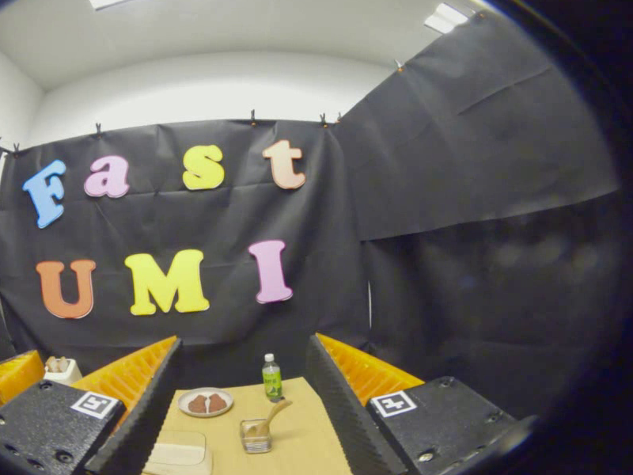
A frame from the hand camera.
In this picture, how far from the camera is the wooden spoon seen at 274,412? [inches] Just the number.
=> 18.8
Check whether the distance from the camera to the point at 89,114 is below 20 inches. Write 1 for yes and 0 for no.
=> 0
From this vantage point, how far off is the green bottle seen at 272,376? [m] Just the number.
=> 0.728
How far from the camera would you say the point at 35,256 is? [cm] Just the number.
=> 59.8
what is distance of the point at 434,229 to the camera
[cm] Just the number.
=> 92.7
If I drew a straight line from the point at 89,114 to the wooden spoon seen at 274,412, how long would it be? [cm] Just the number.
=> 218.3
